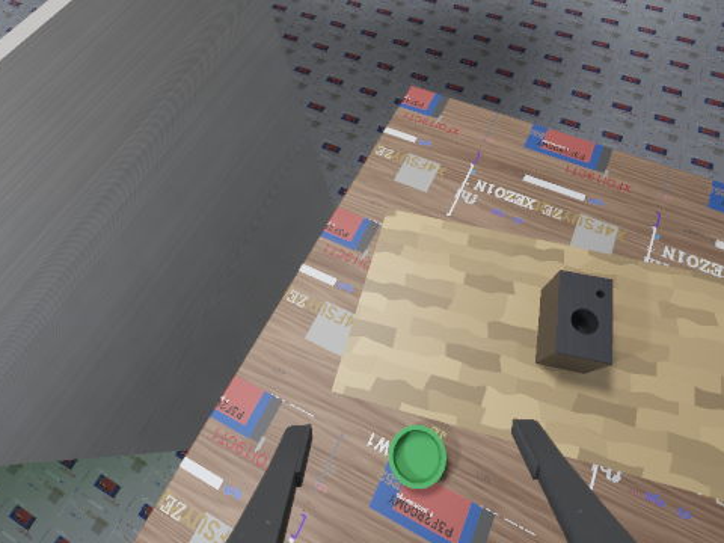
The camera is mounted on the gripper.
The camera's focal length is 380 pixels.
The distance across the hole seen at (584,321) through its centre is 0.024 m.
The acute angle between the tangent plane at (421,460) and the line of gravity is 90 deg.
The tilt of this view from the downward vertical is 24 deg.
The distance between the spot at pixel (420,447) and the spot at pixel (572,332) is 0.172 m.
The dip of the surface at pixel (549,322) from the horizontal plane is 89 deg.
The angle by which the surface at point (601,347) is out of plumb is 90 deg.
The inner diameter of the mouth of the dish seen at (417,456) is 0.043 m.
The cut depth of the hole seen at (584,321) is 0.031 m.
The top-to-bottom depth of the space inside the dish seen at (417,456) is 0.015 m.
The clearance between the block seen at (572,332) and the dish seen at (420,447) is 0.121 m.
